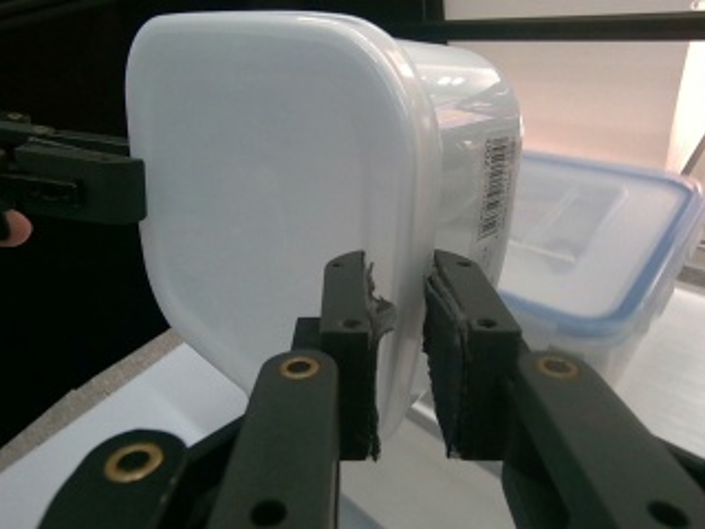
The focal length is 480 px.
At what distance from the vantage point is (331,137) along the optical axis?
11.6cm

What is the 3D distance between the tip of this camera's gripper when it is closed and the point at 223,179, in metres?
0.08

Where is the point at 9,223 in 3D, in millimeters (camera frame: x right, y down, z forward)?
(-168, -20, 234)

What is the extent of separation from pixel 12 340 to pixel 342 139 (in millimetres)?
1302

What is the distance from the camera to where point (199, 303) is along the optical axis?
0.19 meters

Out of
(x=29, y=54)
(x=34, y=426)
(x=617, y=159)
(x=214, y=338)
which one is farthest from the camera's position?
(x=617, y=159)

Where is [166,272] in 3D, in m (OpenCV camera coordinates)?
(-0.076, 0.003, 0.197)

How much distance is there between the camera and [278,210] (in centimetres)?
14.8

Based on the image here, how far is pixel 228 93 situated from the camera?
0.14 metres

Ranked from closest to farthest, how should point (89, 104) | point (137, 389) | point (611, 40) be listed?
point (137, 389), point (611, 40), point (89, 104)

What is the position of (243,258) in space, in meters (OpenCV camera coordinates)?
(-0.038, -0.002, 0.169)

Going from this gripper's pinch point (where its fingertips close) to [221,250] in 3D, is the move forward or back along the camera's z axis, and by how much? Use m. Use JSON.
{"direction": "forward", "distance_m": 0.063}

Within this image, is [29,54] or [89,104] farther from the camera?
[89,104]

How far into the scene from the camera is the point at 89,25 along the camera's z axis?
3.438 ft

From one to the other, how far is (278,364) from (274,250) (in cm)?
9.3

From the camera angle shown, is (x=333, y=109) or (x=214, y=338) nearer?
(x=333, y=109)

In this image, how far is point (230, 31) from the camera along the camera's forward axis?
0.13 metres

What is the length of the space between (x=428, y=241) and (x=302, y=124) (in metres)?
0.05

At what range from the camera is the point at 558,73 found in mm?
1439

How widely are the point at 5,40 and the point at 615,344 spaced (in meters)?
1.18

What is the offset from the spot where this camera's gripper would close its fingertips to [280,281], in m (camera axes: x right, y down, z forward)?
(-0.033, -0.001, 0.048)

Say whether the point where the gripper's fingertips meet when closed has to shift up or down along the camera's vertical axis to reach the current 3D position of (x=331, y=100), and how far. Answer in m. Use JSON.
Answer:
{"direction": "up", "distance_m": 0.044}

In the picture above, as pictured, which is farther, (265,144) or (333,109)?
(265,144)

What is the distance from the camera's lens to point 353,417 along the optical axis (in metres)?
0.07

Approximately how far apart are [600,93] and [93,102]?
1.37 meters

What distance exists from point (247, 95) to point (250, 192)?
0.103 feet

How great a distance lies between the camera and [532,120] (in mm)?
1573
